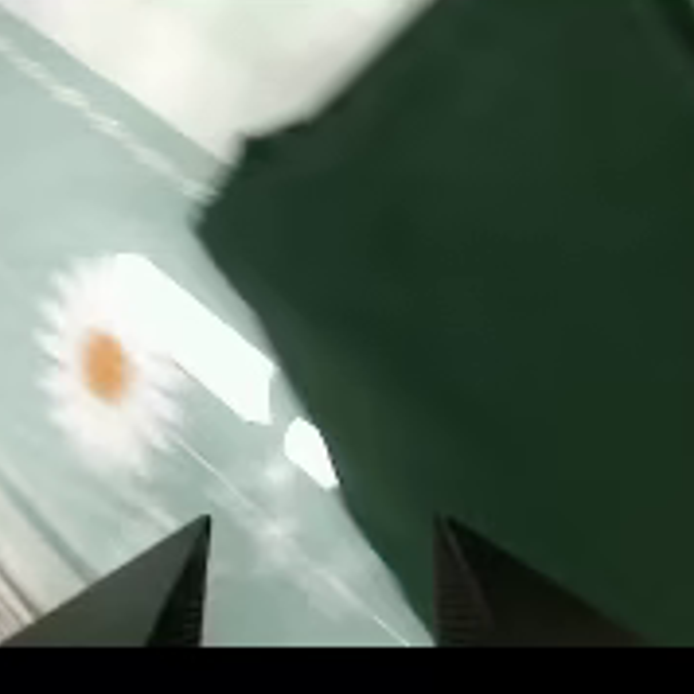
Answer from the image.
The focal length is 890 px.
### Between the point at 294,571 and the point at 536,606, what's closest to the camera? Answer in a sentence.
The point at 536,606 is nearer.

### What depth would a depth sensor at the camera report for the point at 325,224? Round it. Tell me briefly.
Estimated at 37 centimetres.

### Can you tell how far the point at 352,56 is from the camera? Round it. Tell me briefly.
35 centimetres, roughly.

